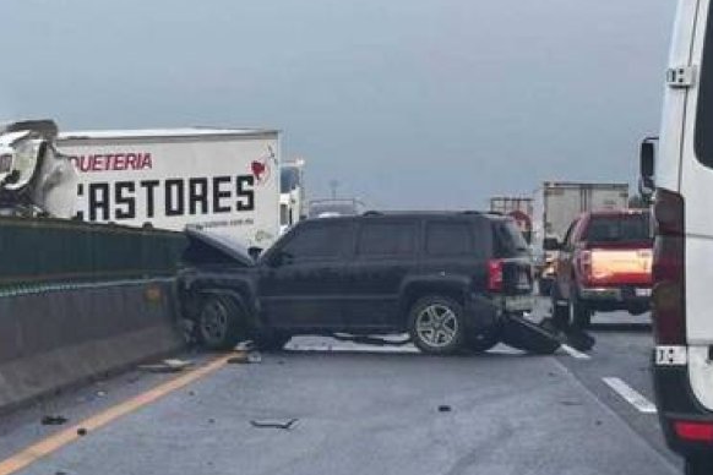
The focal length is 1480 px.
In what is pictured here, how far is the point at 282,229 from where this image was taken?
1373 inches

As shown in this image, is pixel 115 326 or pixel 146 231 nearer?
pixel 115 326

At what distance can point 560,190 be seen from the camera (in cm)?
4572

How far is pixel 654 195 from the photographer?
630 centimetres

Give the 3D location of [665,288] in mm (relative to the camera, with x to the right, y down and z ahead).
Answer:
(1277, 210, 6130)

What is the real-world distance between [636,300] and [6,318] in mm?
13371

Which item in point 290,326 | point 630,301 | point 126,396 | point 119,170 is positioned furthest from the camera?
point 119,170

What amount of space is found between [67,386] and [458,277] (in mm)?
6419

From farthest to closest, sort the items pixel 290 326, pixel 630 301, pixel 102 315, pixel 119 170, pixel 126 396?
1. pixel 119 170
2. pixel 630 301
3. pixel 290 326
4. pixel 102 315
5. pixel 126 396

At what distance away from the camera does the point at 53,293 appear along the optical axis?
45.2 ft

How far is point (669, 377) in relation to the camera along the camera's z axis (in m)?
6.14

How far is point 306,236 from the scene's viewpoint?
62.7 feet

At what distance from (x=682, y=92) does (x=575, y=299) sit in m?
18.4

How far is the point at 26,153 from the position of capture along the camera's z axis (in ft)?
69.3

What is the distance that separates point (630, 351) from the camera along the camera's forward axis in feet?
64.0

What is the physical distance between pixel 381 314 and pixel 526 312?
1885 millimetres

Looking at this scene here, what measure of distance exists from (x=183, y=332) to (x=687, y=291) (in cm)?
1356

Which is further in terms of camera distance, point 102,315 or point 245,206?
point 245,206

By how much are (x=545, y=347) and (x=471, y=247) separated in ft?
5.20

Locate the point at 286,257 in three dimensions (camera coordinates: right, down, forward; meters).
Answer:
(-0.91, 0.26, 19.09)

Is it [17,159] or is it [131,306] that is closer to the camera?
[131,306]

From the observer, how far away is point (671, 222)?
6094 mm

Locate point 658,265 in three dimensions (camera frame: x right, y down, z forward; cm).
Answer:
(126, 11, 618)
